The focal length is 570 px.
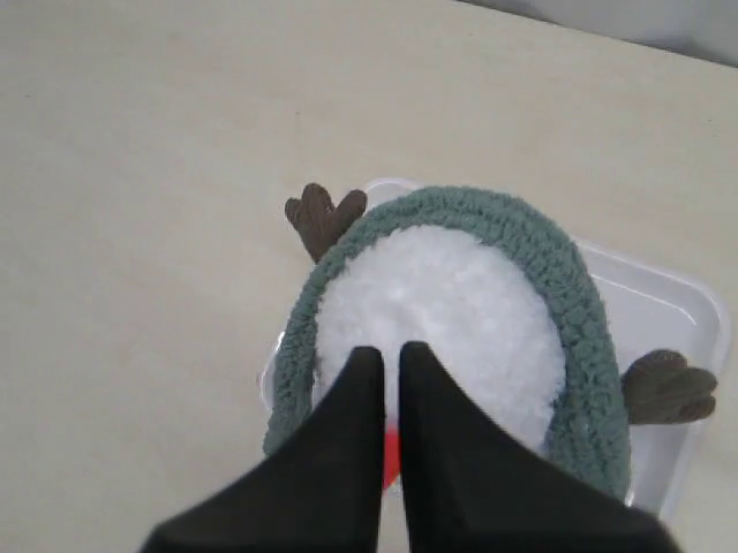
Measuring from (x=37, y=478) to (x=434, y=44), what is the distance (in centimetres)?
46.1

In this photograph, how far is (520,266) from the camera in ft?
0.701

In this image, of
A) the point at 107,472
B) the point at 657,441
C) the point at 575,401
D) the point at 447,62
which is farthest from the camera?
the point at 447,62

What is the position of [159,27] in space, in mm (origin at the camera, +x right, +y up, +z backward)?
(-209, 229, -577)

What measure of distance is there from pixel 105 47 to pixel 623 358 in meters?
0.556

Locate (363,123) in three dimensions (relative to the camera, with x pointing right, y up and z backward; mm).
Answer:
(-3, 109, -473)

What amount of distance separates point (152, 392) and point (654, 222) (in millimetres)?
377

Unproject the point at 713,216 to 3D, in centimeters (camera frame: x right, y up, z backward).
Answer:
(22.8, 2.5, -37.9)

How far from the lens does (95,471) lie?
0.413m

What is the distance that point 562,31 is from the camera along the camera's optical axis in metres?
0.461

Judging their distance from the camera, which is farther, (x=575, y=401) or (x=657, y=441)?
(x=657, y=441)

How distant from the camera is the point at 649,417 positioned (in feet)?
0.791

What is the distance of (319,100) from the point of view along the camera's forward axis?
19.43 inches

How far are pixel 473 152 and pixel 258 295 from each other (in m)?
0.198

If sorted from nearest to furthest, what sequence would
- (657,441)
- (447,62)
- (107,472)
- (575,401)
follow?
(575,401) < (657,441) < (107,472) < (447,62)

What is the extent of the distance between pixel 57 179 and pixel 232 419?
29.7 cm

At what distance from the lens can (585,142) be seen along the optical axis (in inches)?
16.55

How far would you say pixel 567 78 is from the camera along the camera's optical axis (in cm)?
44.4

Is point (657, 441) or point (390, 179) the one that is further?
point (390, 179)

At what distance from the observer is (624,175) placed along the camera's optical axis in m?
0.404

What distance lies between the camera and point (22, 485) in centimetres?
42.2

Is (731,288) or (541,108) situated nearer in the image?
(731,288)

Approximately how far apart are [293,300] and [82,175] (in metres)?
0.251
